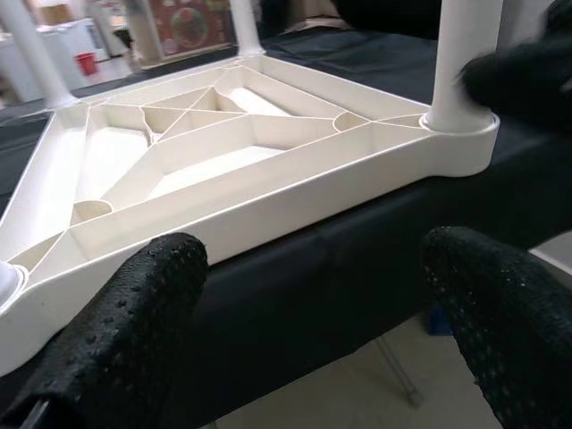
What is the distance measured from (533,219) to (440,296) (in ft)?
0.96

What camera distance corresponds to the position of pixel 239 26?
64.6 cm

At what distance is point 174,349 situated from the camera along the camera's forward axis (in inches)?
3.00

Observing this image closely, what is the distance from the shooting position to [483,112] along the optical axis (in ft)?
0.88

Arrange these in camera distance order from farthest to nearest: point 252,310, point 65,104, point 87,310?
point 65,104
point 252,310
point 87,310

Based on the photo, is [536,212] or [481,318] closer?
[481,318]

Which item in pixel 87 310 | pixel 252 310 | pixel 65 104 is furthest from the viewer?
pixel 65 104

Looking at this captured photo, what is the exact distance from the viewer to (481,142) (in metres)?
0.28

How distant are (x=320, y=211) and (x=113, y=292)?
0.666ft

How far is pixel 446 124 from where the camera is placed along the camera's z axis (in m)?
0.28

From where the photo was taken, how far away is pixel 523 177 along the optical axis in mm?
299

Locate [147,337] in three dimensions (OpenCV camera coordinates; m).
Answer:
(-0.025, 0.023, 0.066)

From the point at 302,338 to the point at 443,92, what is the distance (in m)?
0.21

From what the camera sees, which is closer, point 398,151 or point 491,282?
point 491,282

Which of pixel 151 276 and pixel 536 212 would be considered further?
pixel 536 212

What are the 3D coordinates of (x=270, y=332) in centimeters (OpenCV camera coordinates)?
(-1.2, 8.6, 26.3)

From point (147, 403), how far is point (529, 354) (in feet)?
0.22

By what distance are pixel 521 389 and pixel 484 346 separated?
1.1cm

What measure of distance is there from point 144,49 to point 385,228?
1.00m

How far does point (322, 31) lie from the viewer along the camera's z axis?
39.02 inches

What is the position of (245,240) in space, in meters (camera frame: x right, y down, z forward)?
(-0.028, 0.019, 0.246)

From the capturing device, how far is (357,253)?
0.27 m

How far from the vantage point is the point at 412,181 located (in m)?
0.29
